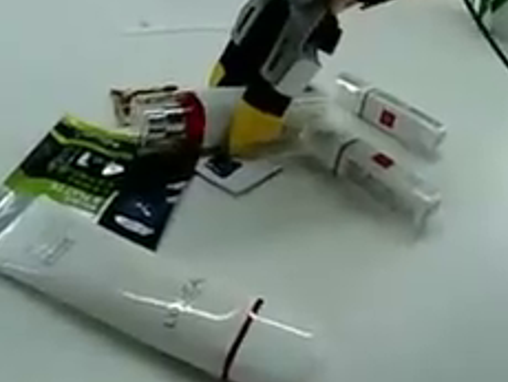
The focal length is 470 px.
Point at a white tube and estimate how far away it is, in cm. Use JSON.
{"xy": [197, 319], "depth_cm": 21.3}
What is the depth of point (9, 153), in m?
0.33
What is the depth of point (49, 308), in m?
0.23
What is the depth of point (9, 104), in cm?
37.9
